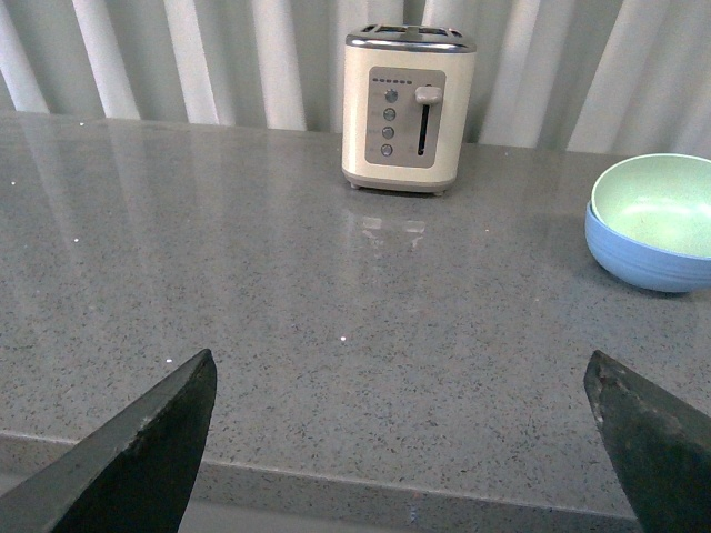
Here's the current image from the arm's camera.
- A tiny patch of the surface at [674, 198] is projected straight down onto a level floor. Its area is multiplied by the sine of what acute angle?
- About 23 degrees
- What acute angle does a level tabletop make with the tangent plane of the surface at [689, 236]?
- About 48 degrees
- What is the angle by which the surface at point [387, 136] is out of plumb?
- About 1 degree
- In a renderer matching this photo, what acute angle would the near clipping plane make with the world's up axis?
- About 31 degrees
